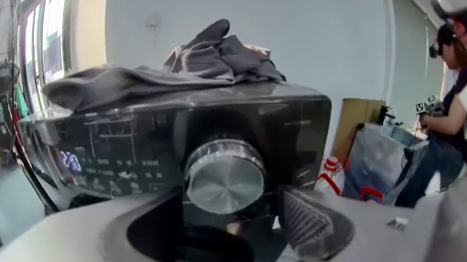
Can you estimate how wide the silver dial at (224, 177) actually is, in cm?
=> Around 5.1 cm across.
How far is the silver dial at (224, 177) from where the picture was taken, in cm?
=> It's about 8.1 cm away.
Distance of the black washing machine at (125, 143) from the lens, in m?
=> 0.084 m, roughly.
